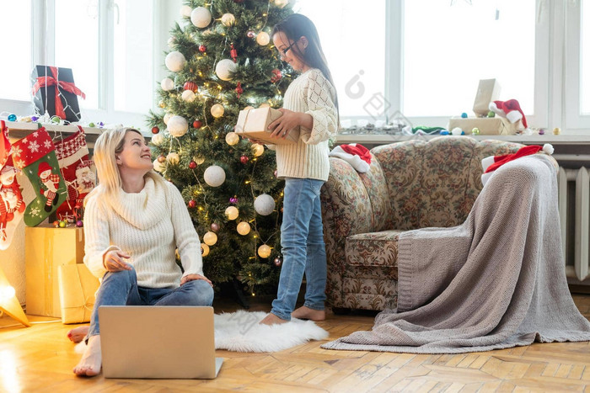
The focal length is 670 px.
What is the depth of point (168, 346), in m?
1.819
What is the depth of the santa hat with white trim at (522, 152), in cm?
274.2
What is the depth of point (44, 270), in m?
2.854
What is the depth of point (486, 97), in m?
3.518
